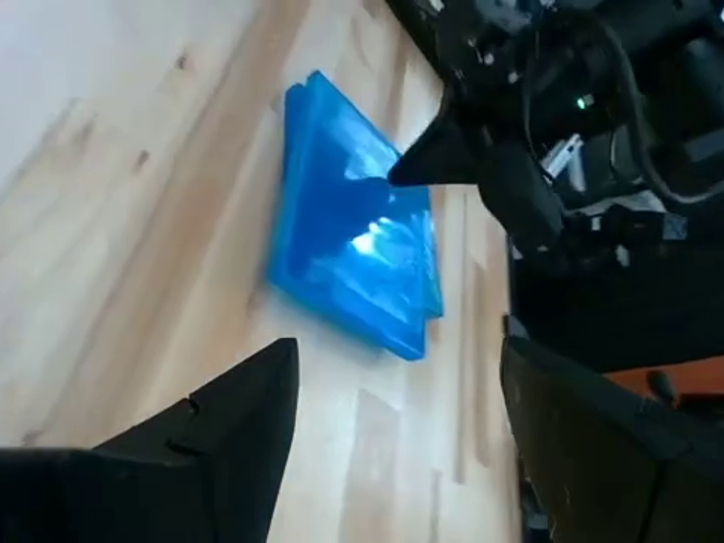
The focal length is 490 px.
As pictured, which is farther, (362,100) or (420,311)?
(362,100)

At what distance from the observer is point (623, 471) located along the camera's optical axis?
65mm

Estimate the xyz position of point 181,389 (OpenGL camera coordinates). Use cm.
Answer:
(-8.2, -5.4, -22.1)

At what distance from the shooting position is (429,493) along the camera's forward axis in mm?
340

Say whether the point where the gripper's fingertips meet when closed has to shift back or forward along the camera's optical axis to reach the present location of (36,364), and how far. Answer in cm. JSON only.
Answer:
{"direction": "forward", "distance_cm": 6.9}

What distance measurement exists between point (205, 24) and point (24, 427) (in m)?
0.255

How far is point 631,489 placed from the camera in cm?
6.4

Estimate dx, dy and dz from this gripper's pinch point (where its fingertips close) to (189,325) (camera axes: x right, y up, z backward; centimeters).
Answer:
(-9.2, -0.5, -12.4)

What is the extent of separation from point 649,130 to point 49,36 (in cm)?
29.6

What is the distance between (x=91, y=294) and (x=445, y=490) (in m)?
0.279

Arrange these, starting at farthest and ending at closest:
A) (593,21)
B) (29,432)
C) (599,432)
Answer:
(593,21), (29,432), (599,432)

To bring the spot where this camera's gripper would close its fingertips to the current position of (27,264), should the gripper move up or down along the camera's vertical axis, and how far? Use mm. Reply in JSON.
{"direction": "up", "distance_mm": 23}

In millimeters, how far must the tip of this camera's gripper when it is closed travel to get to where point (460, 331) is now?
356

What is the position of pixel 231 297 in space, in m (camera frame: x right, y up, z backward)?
(-0.069, -0.014, -0.259)

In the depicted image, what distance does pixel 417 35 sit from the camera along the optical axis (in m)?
0.578

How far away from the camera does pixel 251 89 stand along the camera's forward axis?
32.6 centimetres

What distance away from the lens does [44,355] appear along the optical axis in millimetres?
181

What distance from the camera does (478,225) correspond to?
579 mm

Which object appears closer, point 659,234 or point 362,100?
point 362,100

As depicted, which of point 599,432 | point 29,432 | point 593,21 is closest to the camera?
point 599,432

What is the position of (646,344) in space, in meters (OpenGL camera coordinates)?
(1.120, -0.288, -1.917)

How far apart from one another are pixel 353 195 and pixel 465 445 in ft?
0.738

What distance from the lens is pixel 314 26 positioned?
41.9 cm

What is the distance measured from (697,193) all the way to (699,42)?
0.256 feet

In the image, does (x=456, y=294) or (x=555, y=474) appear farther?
(x=456, y=294)

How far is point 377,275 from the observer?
32.4 centimetres

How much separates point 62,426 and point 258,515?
139 millimetres
